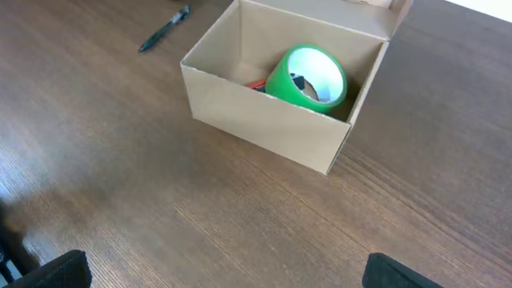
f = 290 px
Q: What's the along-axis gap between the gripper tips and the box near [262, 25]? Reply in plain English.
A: The forward offset of the box near [262, 25] from the gripper's fingertips along the tool axis is 0.369m.
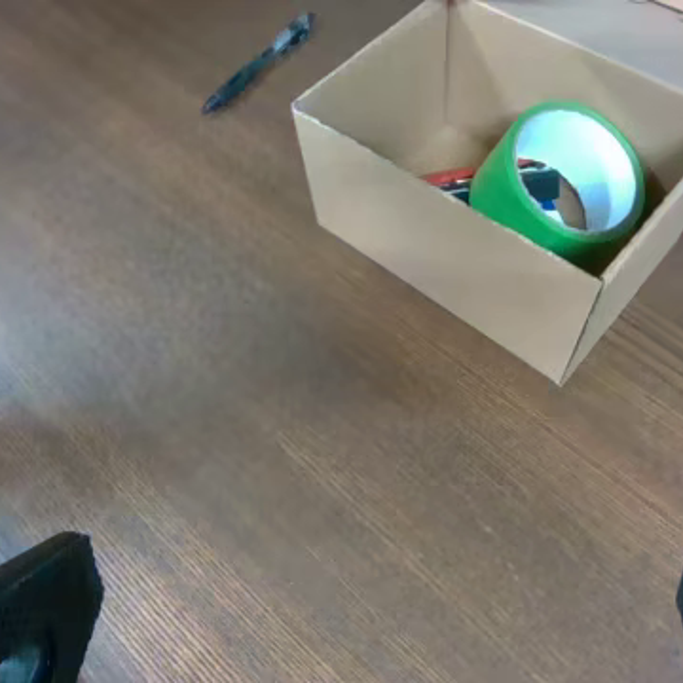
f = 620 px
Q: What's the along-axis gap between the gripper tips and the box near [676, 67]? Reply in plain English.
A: The forward offset of the box near [676, 67] from the gripper's fingertips along the tool axis is 0.299m.
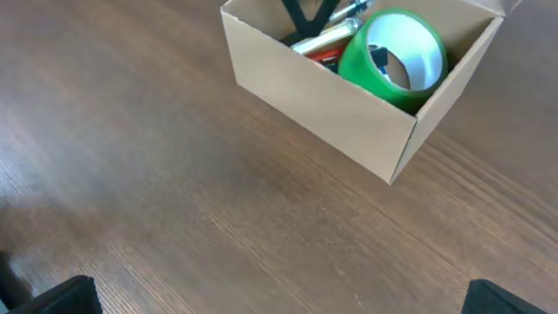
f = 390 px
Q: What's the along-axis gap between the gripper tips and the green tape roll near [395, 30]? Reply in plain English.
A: The forward offset of the green tape roll near [395, 30] from the gripper's fingertips along the tool axis is 0.313m.
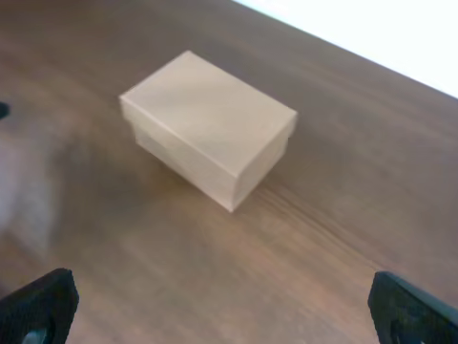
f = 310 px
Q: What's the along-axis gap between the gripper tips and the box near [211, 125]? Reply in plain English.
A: The forward offset of the box near [211, 125] from the gripper's fingertips along the tool axis is 0.308m.
